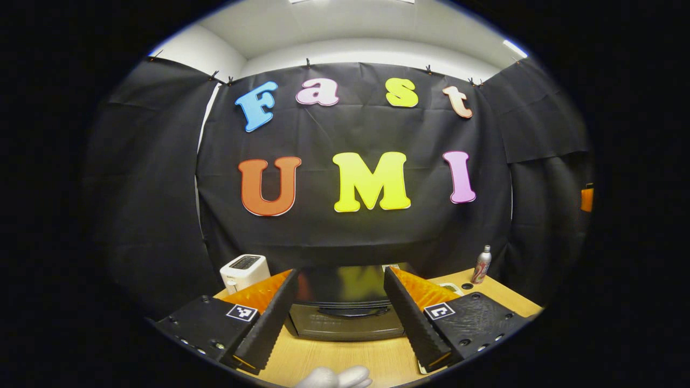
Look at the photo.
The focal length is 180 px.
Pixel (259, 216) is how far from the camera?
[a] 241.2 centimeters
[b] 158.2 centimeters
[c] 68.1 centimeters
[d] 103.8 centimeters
[c]
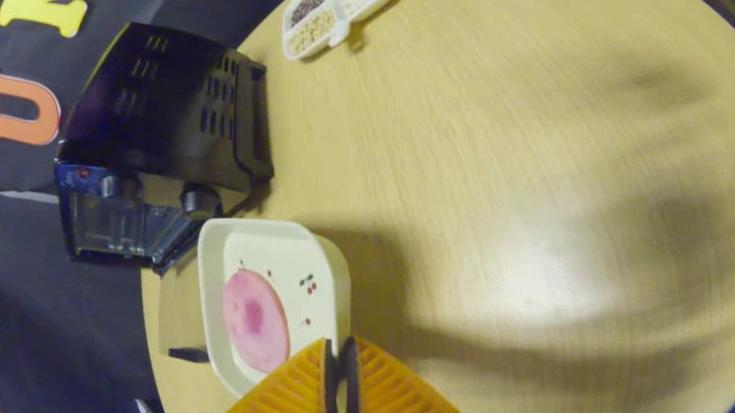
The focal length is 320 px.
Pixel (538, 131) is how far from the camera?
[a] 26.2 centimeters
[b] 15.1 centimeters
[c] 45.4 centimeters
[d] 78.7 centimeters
[b]
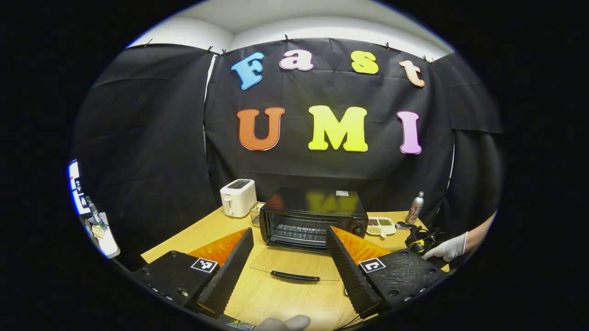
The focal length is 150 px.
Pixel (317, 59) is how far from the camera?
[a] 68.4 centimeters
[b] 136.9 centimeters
[a]
